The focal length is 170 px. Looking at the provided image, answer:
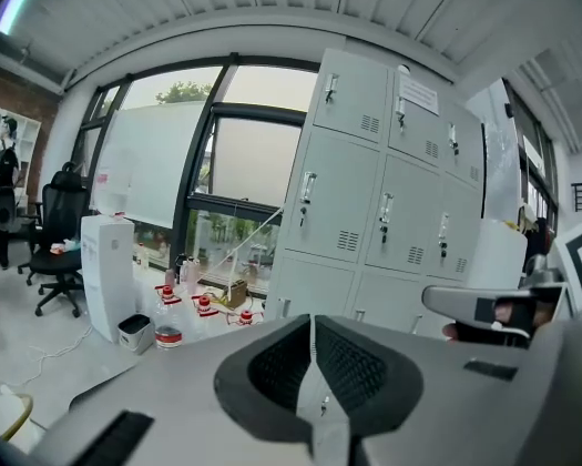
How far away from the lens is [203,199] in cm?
134.5

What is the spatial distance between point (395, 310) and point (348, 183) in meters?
0.540

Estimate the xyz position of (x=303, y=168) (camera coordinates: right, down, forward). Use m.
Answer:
(0.038, -0.222, 0.549)

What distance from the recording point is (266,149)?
4.484ft

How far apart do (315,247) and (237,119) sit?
1478 mm

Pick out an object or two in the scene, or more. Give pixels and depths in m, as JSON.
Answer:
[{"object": "lockers", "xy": [385, 206], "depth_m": 0.538}]

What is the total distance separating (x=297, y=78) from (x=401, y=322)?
6.779ft

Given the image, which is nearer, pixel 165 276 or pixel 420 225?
pixel 420 225

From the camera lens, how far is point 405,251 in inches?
21.53

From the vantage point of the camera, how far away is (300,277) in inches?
22.85

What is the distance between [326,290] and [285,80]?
1.840 meters

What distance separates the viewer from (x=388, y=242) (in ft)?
1.800

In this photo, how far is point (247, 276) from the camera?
4.808 feet

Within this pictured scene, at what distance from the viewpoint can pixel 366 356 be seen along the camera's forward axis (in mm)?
58

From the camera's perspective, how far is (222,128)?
4.529 ft

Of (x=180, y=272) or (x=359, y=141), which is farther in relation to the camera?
(x=180, y=272)

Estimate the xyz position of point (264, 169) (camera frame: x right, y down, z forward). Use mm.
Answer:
(-234, -541, 1382)
